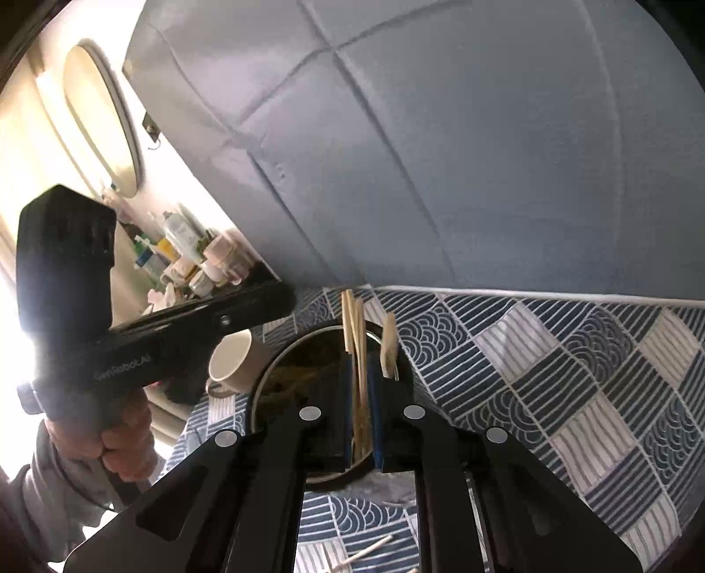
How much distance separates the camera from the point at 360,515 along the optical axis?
20.7 centimetres

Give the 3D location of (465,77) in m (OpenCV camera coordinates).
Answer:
(0.085, -0.161, 0.141)

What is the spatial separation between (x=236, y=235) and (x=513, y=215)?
1.662 ft

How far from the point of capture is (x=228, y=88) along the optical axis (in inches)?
9.15

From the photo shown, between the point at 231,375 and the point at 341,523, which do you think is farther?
the point at 231,375

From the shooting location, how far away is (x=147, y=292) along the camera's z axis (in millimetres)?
851

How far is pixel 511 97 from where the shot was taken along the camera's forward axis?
0.134m

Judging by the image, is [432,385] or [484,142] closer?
[484,142]

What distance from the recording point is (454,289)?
350mm

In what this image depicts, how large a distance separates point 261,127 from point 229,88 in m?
0.071

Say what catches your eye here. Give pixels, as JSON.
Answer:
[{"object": "patterned cloth", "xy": [595, 375]}]

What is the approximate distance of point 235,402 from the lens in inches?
15.98

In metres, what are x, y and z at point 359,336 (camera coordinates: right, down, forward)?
(0.004, 0.021, 0.130)

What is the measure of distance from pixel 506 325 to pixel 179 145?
584 mm

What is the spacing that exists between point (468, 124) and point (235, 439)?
9.62 inches

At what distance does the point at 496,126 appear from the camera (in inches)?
6.31

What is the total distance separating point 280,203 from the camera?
1.238 feet

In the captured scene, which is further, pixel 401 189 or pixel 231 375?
pixel 231 375
